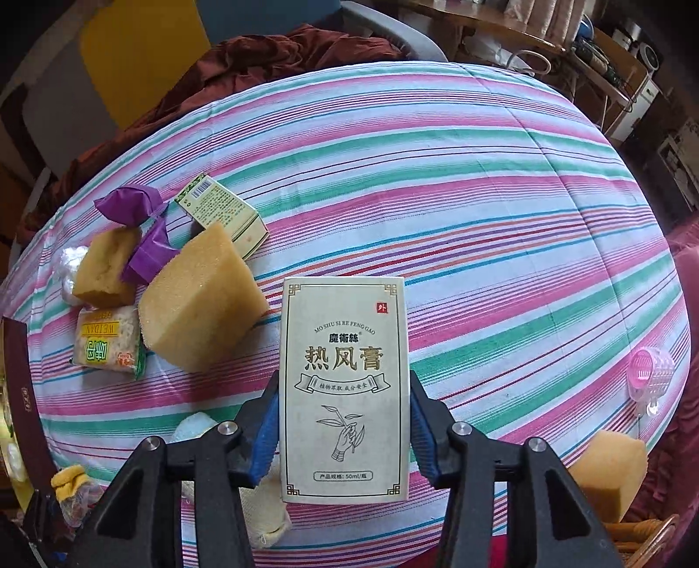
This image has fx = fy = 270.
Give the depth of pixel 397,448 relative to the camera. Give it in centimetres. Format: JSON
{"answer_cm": 9.3}

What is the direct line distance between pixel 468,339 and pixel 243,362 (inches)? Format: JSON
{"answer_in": 5.5}

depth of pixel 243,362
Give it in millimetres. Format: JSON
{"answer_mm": 156}

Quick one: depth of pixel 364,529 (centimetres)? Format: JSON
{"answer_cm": 12.0}

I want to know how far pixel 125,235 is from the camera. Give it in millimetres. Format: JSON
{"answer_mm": 164}

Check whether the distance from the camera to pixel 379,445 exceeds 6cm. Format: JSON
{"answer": true}

